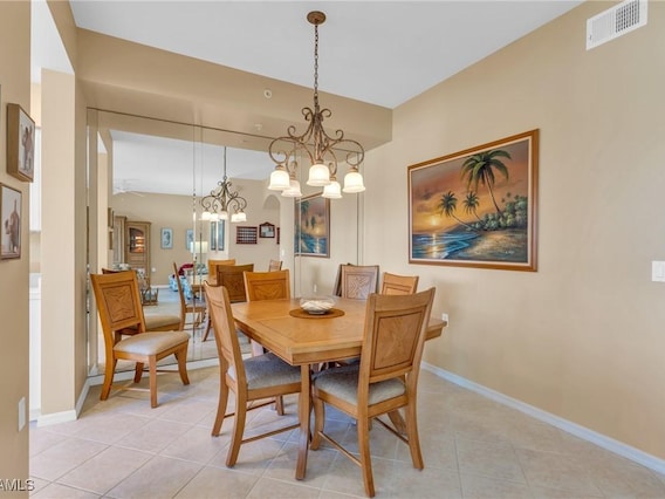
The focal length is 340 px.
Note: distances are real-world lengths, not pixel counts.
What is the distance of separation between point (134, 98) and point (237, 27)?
1098 mm

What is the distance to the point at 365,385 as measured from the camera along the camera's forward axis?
174 centimetres

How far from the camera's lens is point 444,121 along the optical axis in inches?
133

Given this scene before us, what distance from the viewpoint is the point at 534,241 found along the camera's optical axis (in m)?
2.60

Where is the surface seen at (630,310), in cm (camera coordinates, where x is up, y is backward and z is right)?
(-37, -211, 180)

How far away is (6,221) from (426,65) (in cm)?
316

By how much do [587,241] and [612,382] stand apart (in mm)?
897

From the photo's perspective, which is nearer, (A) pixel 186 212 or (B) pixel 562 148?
(B) pixel 562 148

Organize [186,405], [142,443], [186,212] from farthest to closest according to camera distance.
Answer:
[186,212] > [186,405] > [142,443]

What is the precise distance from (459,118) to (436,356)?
7.61 ft

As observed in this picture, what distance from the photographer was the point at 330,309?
252 cm

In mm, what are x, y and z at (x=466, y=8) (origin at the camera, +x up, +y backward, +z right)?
(1651, -2379, 918)

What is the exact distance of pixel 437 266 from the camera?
3457 millimetres

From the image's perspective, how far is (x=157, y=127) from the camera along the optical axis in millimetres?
3480

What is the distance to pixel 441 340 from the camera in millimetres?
3418

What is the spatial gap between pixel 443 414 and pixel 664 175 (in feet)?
6.82

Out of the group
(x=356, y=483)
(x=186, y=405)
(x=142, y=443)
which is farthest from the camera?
(x=186, y=405)

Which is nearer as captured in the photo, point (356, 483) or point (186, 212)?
point (356, 483)

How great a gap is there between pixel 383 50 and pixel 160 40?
179 centimetres

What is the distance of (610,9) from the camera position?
2.20 metres

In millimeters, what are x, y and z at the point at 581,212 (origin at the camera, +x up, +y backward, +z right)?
(249, -2349, 1675)

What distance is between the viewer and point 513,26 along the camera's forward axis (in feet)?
8.45

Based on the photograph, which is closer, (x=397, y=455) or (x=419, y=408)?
(x=397, y=455)
